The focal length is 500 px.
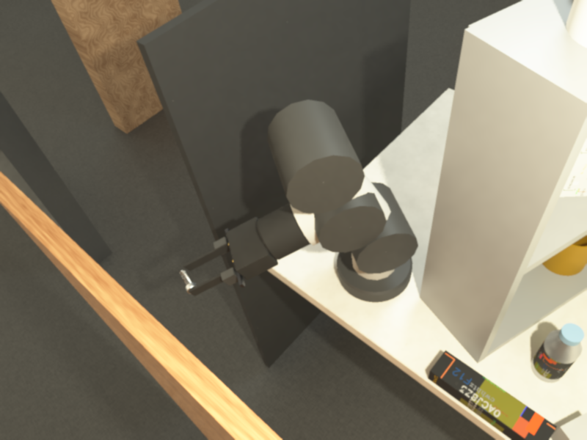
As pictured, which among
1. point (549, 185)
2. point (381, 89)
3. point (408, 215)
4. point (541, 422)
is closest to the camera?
point (549, 185)

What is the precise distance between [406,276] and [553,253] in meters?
0.309

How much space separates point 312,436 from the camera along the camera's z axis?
4.981 feet

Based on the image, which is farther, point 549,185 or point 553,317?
point 553,317

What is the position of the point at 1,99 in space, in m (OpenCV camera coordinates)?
(-0.834, -0.345, 1.430)

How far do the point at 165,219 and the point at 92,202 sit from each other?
15.01 inches

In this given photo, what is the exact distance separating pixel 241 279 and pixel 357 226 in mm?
204

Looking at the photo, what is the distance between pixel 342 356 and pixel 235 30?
1.160 m

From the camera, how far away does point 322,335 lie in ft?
5.643

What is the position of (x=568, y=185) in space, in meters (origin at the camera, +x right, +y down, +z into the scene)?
(0.369, -0.046, 0.671)

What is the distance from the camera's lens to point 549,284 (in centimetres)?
89.9

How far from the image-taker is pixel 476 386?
783 millimetres

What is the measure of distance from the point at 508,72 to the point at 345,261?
53.5 cm

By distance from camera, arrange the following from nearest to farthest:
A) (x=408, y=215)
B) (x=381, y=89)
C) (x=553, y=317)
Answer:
1. (x=553, y=317)
2. (x=408, y=215)
3. (x=381, y=89)

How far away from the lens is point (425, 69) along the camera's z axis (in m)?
2.570

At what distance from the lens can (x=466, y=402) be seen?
79.0 centimetres

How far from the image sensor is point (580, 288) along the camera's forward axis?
0.887 m

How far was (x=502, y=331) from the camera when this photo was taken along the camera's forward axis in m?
0.855

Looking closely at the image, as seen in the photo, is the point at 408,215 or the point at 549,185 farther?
the point at 408,215

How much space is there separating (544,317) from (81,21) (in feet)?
6.674

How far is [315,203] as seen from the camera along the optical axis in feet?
2.250

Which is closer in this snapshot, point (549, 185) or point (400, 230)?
point (549, 185)

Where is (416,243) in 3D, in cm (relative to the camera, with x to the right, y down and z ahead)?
(20.4, 4.0, 82.9)
